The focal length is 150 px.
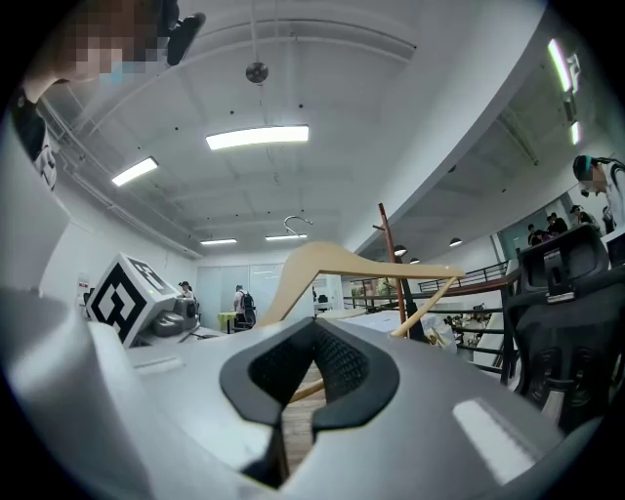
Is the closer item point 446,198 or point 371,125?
point 371,125

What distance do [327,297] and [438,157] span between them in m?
5.517

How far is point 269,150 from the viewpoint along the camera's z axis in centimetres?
243.7

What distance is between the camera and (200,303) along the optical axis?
171.97 inches

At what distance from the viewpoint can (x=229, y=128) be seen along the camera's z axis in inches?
72.48

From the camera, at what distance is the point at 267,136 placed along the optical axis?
1.372 m

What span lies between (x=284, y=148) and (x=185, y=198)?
3.028 meters

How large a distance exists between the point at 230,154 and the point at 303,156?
142.3 cm

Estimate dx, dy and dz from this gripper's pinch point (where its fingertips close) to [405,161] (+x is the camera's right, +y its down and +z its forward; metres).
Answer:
(1.185, -1.157, 1.476)

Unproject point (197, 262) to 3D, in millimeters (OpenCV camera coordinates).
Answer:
(-4612, 617, 4900)

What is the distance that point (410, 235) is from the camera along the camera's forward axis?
5.377 m

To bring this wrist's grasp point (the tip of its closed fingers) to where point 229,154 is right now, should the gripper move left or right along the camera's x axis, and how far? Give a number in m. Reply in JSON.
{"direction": "left", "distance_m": 1.638}

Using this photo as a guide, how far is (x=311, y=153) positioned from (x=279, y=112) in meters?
0.982

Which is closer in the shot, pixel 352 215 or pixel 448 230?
pixel 352 215

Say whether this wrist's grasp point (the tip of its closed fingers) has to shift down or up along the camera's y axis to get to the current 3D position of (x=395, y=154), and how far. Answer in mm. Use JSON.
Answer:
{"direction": "up", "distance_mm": 1384}

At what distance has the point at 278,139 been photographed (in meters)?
1.427

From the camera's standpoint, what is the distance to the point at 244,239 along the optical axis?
5.297 metres

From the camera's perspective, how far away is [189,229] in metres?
4.220

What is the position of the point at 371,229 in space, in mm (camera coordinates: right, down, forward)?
(1093, -321, 2733)

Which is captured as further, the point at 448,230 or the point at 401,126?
the point at 448,230

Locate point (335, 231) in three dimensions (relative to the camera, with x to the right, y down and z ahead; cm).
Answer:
(74.4, -53.3, 529.7)

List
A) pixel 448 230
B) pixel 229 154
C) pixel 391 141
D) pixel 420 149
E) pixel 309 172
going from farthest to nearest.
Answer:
pixel 448 230 → pixel 309 172 → pixel 229 154 → pixel 391 141 → pixel 420 149

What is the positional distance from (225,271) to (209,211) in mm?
2239

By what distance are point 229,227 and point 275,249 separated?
1.795 m

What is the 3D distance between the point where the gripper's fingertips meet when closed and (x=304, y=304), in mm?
4982

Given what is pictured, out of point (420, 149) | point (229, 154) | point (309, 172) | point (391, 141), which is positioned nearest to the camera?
point (420, 149)

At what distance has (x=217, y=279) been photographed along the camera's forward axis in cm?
474.3
